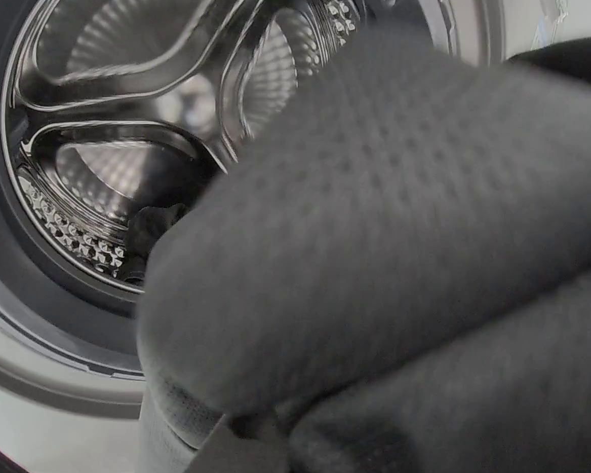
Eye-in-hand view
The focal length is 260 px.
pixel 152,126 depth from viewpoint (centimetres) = 32.2
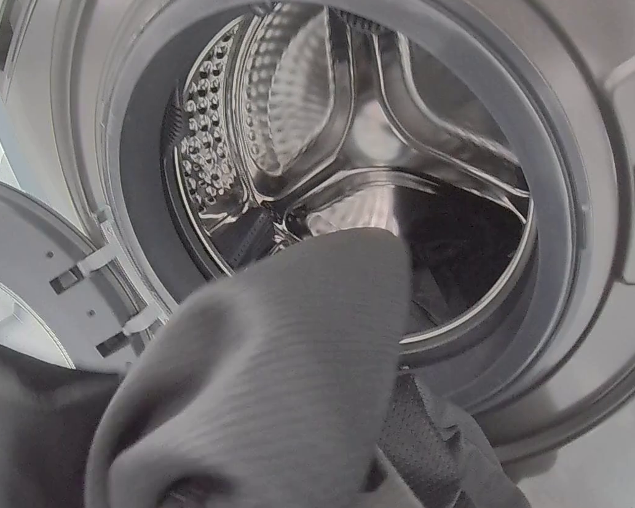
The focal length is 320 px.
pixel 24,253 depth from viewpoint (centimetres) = 22.1
